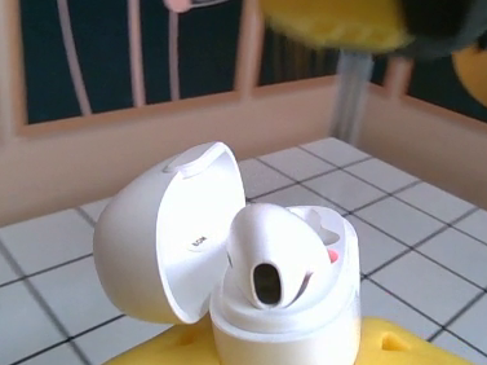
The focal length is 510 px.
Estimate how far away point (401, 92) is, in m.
0.90
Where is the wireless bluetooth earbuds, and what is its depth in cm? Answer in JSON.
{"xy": [270, 258], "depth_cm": 6.7}
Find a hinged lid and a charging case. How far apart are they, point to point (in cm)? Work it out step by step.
Hinged lid: at (168, 232), depth ≈ 7.4 cm
Charging case: at (290, 355), depth ≈ 6.6 cm
Offset in the image plane ≈ 2.3 cm
Depth offset = 7.4 − 6.6 = 0.8 cm
Straight-line distance = √(offset in the image plane² + depth offset²) = √(2.3² + 0.8²) = 2.4 cm
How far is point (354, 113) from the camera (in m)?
0.96
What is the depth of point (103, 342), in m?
0.44
